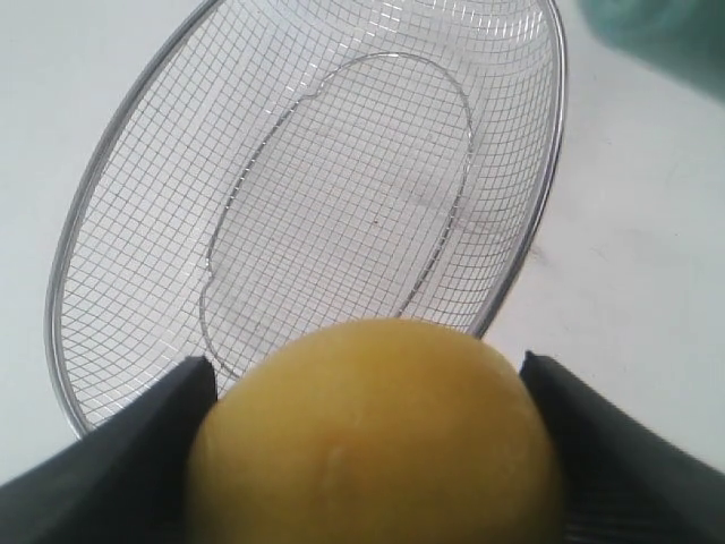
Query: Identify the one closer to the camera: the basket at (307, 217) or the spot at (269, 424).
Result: The spot at (269, 424)
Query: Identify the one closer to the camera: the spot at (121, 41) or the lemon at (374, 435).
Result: The lemon at (374, 435)
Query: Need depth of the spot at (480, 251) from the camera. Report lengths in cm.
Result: Approx. 29.5 centimeters
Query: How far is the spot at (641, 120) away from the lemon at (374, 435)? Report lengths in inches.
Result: Approx. 11.1 inches
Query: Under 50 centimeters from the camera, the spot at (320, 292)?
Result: Yes
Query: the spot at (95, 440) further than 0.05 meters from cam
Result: Yes
